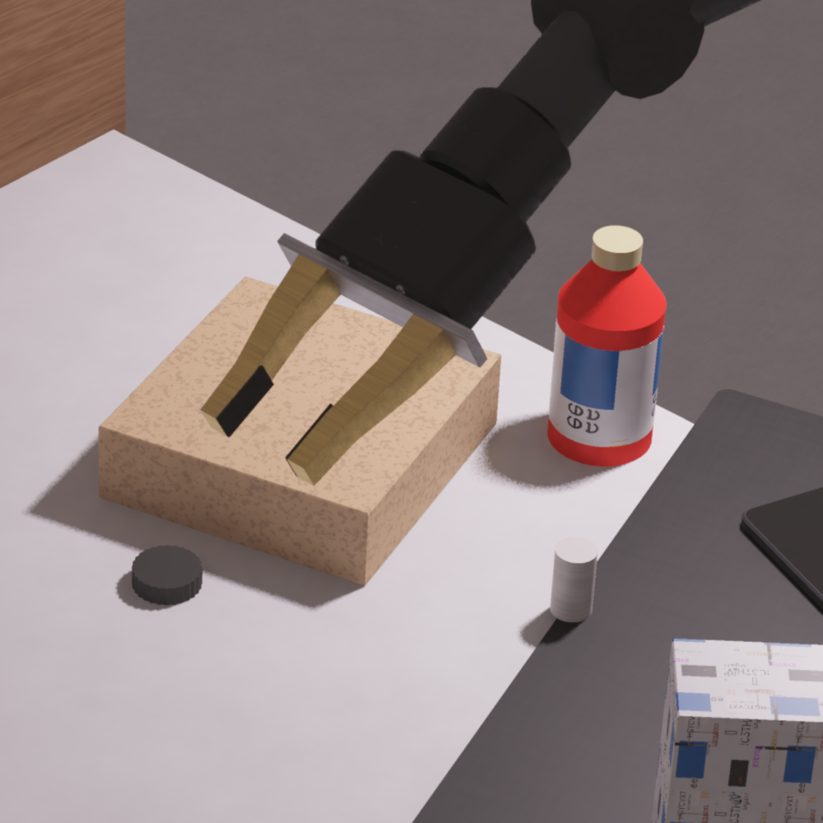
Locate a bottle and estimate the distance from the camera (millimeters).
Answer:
(606,355), 2117 millimeters

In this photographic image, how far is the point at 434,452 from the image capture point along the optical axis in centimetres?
210.3

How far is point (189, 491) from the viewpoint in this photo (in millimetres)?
2079

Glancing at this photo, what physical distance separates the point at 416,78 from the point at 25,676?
8.196ft

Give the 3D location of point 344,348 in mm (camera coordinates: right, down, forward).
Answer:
(-41, -39, 2162)

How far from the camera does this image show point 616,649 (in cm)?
201.6

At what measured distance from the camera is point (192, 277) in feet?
7.600

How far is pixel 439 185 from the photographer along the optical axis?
1553mm

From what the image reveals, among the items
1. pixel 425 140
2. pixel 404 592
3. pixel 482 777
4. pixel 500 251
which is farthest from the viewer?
pixel 425 140

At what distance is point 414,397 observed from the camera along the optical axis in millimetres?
2123

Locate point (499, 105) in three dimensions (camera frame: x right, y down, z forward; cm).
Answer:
(3.9, -13.6, 155.9)

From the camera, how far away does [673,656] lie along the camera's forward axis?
169.2cm

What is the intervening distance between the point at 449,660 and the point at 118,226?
497mm

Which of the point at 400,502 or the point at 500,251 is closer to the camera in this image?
the point at 500,251

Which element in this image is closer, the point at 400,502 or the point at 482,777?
the point at 482,777

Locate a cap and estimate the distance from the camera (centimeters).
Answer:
(166, 575), 203.7 centimeters

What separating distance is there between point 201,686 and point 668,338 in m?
2.030

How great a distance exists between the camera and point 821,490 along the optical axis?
2.137 meters

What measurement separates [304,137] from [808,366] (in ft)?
2.400
